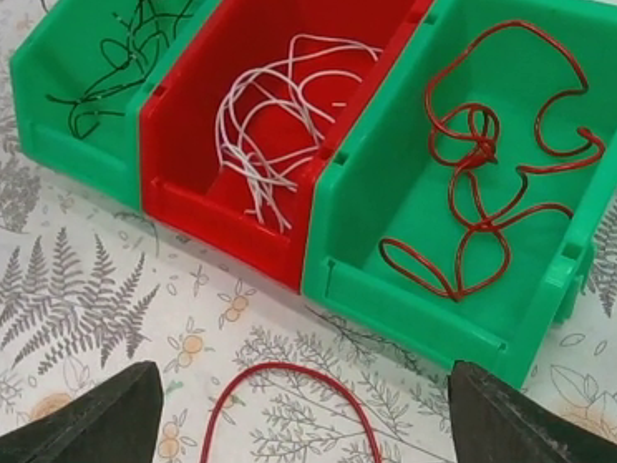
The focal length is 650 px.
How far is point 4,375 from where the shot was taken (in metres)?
0.408

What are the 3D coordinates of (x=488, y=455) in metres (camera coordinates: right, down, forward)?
(0.033, 0.041, 0.116)

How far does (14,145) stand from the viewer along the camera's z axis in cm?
50.8

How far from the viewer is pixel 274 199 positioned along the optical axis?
15.52 inches

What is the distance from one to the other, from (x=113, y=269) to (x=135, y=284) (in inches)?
0.86

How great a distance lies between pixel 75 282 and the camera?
42.6 centimetres

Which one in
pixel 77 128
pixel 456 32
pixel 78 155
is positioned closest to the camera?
pixel 456 32

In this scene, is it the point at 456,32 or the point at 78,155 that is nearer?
the point at 456,32

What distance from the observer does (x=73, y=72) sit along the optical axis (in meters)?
0.454

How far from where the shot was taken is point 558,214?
35.0 cm

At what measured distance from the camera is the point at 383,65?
333mm

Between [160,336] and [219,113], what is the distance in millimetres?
138

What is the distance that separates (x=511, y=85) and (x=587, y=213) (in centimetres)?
13.4

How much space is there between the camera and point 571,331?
1.054 ft

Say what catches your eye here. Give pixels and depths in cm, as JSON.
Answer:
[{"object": "red bin", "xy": [218, 206], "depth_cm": 36.4}]

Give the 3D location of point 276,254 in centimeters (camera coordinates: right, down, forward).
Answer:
(-1.7, 1.3, 34.4)

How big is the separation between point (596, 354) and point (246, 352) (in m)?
0.184

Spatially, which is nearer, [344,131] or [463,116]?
[344,131]
